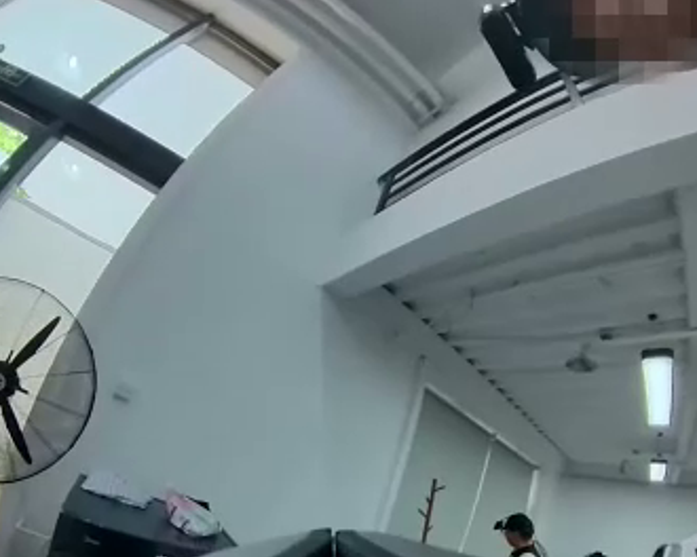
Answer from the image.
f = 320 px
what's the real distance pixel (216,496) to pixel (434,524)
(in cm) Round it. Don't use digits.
two hundred seventy-one centimetres
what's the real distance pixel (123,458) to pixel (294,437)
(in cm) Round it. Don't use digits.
one hundred twenty-five centimetres
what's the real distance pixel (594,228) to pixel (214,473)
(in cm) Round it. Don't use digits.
three hundred centimetres
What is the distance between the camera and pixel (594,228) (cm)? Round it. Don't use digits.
one hundred eighty-two centimetres
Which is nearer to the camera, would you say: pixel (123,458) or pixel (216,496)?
pixel (123,458)
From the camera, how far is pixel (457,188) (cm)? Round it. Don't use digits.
one hundred ninety-six centimetres
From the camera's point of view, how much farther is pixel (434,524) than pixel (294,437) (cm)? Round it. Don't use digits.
seventy-three centimetres
